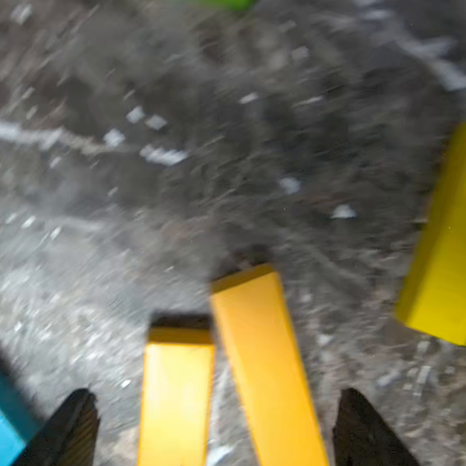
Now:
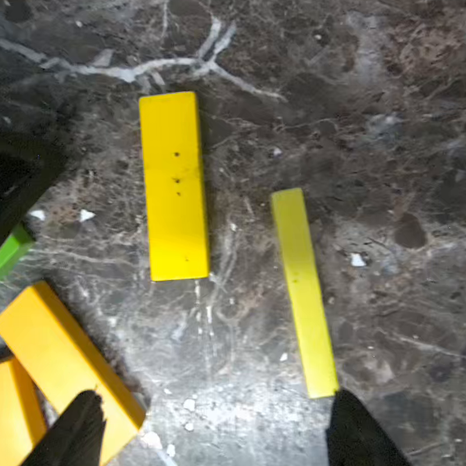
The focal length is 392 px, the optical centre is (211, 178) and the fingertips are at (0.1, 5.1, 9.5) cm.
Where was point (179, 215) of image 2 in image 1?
out of view
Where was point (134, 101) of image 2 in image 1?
[448, 114]
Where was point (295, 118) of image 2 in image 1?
out of view
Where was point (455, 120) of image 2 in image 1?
out of view
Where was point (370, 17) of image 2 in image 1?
out of view
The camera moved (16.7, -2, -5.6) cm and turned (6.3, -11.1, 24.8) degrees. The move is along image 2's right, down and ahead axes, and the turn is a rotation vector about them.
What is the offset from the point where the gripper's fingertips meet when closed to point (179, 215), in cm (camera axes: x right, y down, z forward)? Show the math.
In image 1: out of view, so can't triangulate
Estimated depth: about 19.8 cm
Right of the camera = (x - centre x) * depth / focal length = (179 - 211) * 19.8 / 392 = -1.6 cm
Down from the camera = (y - centre y) * depth / focal length = (215 - 178) * 19.8 / 392 = 1.9 cm
From the fingertips = (right, down, depth) - fingertips = (-1.6, 1.9, 19.8) - (0.1, 5.1, 9.5) = (-1.7, -3.2, 10.3) cm
Between the fingers? no
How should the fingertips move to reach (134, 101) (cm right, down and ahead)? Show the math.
In image 1: (448, 114)
Lens distortion: small
With the camera's turn undone = (448, 114) rotated by (-6.3, 11.1, -24.8) degrees = (507, 30)
Parallax in x = 507 - 134 = 373 px
Pixels from centre = 507 - 211 = 296 px
Depth = (focal length * move right - pixels from centre * move ahead) / parallax = (392 * 16.7 - 296 * (-5.6)) / 373 = (6546.4 - (-1657.6)) / 373 = 8204 / 373 = 22.0 cm
Right of the camera: about -4.3 cm
Down from the camera: about -4.0 cm
From the fingertips = (right, down, depth) - fingertips = (-4.3, -4.0, 22.0) - (0.1, 5.1, 9.5) = (-4.4, -9.1, 12.5) cm
Between the fingers? no
